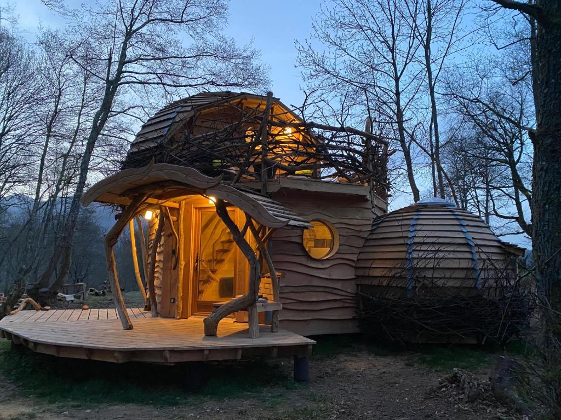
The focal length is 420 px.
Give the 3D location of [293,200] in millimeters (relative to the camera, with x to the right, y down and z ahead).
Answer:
(247, -184, 8062)

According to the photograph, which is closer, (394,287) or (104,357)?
(104,357)

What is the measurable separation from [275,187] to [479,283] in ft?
13.1

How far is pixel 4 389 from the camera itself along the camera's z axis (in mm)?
5758

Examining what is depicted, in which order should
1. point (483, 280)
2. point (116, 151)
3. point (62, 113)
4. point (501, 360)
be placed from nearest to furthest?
point (501, 360)
point (483, 280)
point (116, 151)
point (62, 113)

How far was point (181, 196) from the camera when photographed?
779 centimetres

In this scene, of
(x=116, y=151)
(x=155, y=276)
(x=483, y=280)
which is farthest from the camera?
(x=116, y=151)

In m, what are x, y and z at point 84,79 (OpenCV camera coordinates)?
(-8.58, -5.73, 18.42)

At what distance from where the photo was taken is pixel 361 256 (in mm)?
8609

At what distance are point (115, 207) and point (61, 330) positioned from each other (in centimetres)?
560

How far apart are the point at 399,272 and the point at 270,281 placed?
95.7 inches

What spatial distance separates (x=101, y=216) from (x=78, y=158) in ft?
63.6

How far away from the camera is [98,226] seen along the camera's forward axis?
3472 cm

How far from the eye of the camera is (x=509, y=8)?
354 cm

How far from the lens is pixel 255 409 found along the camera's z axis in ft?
16.0

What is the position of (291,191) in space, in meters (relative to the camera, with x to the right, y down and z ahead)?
(0.20, -0.36, 7.93)

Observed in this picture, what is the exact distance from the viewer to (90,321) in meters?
7.75

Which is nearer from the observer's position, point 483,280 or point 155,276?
point 483,280

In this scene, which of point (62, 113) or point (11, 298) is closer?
point (11, 298)

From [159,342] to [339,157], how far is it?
15.8ft

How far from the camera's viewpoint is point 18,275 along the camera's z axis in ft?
46.7

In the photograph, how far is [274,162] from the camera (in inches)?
311

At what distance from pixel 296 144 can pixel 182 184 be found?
256cm
